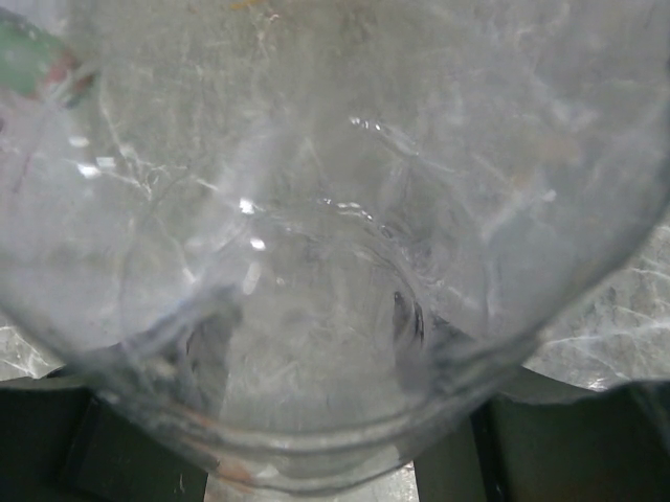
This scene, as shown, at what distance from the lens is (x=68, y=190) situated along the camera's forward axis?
343mm

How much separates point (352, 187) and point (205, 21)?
22.6 cm

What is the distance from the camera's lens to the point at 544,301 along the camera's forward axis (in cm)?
24.4

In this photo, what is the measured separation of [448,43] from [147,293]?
0.284 metres

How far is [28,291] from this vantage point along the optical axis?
32.1 centimetres

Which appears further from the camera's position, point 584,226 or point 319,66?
point 319,66

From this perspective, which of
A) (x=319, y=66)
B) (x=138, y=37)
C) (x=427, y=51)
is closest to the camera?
(x=427, y=51)

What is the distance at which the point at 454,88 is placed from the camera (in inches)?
11.15

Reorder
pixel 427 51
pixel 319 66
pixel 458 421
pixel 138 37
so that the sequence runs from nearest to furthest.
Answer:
pixel 458 421, pixel 427 51, pixel 319 66, pixel 138 37

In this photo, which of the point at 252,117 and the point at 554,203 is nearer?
the point at 554,203

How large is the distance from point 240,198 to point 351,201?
87 millimetres

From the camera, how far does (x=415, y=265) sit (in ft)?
0.885

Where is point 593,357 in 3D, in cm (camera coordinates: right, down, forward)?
(14.8, 5.9, 23.1)

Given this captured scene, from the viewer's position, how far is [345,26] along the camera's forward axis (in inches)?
12.66

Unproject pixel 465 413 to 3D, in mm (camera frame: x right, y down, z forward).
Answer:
(24, 29, 73)

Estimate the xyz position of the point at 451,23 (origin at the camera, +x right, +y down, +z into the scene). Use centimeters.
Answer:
(8.5, -16.5, 29.2)

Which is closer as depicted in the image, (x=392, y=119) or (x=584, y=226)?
(x=584, y=226)

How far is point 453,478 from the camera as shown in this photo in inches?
3.24

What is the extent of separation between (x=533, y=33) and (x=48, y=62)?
416mm

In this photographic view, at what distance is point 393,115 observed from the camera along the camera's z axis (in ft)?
0.970

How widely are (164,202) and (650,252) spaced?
331 millimetres

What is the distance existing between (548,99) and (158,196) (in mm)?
292

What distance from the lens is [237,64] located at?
0.353 m
